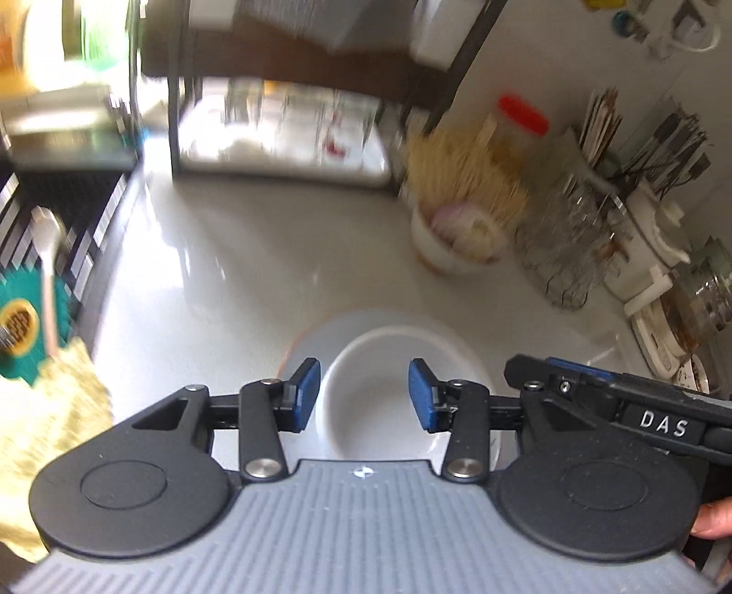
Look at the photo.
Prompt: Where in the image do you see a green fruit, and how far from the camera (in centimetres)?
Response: This image doesn't seem to have a green fruit in it.

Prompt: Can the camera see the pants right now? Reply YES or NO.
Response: NO.

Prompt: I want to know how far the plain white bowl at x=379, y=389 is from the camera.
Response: 26.5 centimeters.

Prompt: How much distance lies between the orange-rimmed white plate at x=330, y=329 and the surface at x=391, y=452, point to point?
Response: It's about 11.1 centimeters.

